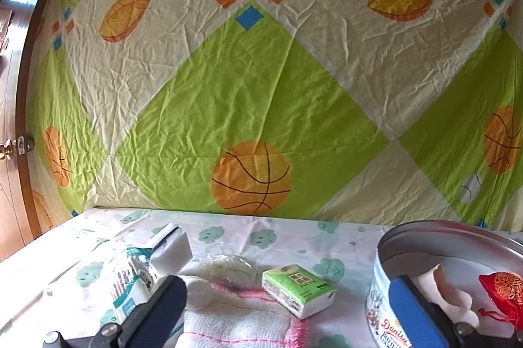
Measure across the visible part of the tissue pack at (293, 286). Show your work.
Physical span ≈ 7.5 cm
Endpoints: (269, 269), (325, 309)
Apparent span = sqrt((325 - 269)^2 + (309 - 269)^2) = 69 px
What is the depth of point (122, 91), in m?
0.366
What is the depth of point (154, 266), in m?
0.233
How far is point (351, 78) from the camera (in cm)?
34.9
